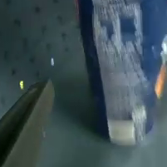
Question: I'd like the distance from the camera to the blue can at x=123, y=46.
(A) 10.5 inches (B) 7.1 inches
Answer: (B) 7.1 inches

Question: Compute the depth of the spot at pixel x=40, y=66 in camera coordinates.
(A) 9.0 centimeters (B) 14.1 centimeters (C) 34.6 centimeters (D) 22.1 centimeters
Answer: (C) 34.6 centimeters

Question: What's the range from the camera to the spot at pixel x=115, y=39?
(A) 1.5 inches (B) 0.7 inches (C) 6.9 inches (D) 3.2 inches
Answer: (C) 6.9 inches

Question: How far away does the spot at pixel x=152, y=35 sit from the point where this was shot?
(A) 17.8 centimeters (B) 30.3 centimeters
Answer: (A) 17.8 centimeters

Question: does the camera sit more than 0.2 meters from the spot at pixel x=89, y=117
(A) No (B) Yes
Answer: (B) Yes

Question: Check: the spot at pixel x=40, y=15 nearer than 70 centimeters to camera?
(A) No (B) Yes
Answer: (B) Yes

